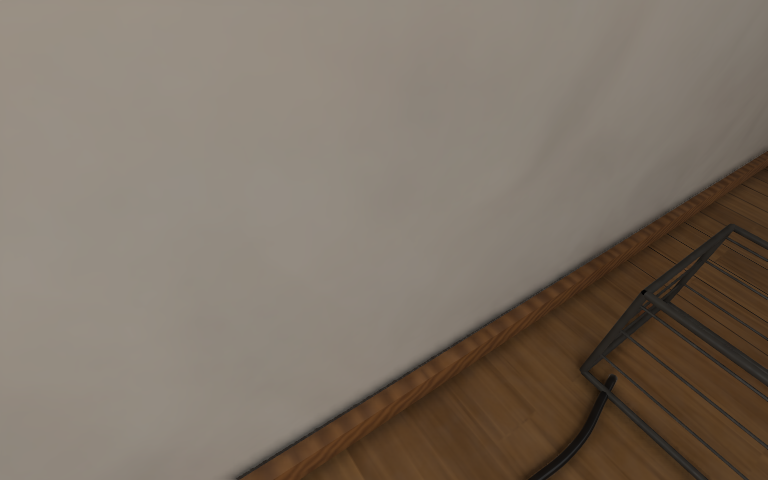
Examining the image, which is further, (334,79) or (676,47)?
(676,47)

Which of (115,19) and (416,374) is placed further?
(416,374)

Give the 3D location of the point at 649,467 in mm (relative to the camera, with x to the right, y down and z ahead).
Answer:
(539, 462, 826)

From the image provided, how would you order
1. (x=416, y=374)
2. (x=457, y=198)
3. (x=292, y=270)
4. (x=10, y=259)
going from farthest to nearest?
1. (x=416, y=374)
2. (x=457, y=198)
3. (x=292, y=270)
4. (x=10, y=259)

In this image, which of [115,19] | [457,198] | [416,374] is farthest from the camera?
[416,374]

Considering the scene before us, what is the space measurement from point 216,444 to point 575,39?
2.361ft

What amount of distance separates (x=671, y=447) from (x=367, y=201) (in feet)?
2.81

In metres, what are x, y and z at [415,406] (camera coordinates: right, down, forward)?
(0.068, 0.358, 0.874)

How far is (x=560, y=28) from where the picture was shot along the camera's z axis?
46.7cm

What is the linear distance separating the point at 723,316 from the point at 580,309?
1.385 feet

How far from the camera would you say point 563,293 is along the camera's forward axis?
1069 millimetres

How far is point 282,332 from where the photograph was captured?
509 mm

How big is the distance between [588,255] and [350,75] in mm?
1016

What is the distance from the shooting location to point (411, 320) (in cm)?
71.2

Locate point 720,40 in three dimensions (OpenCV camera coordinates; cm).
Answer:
(63.1, -37.4, 76.3)

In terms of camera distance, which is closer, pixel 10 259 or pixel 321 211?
pixel 10 259

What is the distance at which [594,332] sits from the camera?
1067 millimetres

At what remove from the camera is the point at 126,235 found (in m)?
0.31

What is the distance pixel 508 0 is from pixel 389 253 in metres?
0.31

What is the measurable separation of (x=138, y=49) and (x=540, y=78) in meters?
0.44

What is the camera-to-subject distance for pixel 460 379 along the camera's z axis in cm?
93.1

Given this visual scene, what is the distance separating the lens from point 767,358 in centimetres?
105.7

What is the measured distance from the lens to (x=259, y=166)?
0.34m
